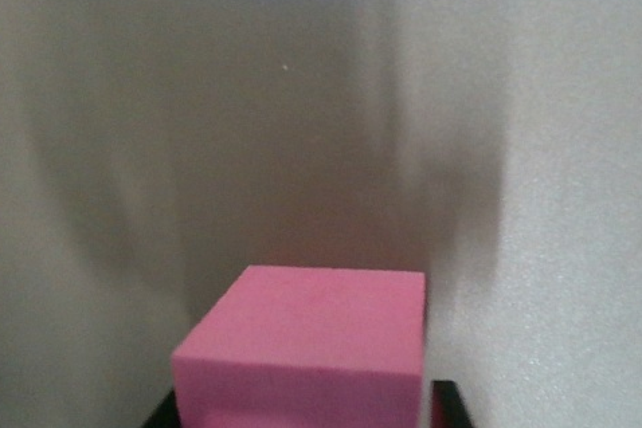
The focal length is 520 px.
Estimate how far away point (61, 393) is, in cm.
20.5
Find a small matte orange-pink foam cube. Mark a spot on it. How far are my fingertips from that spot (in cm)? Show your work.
Where the fingertips would meet: at (318, 418), depth ≈ 16.4 cm
Small matte orange-pink foam cube: at (297, 377), depth ≈ 11.8 cm
Ahead = object depth - fingertip depth = 11.8 - 16.4 = -4.6 cm
Right of the fingertips ≈ -0.2 cm
Down from the fingertips ≈ -2.7 cm
Total distance = √(ahead² + right² + down²) = √((-4.6)² + (-0.2)² + (-2.7)²) = 5.3 cm
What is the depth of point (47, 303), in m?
0.192
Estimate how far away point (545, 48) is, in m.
0.144
